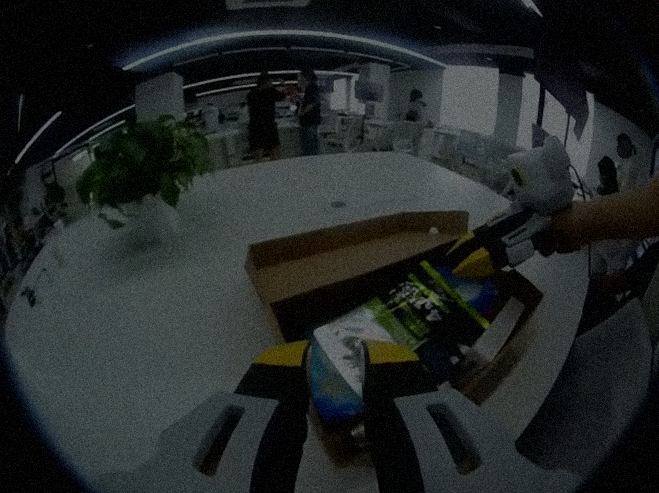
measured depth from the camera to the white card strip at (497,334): 17 cm
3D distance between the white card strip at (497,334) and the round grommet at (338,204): 47 cm
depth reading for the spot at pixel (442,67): 371 cm
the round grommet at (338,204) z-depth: 57 cm
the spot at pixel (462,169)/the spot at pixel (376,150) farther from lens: The spot at pixel (462,169)
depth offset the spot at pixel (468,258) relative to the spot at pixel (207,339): -3 cm
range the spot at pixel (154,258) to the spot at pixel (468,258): 56 cm
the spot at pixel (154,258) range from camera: 38 cm
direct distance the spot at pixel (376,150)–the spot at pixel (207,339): 335 cm
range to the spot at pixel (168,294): 30 cm
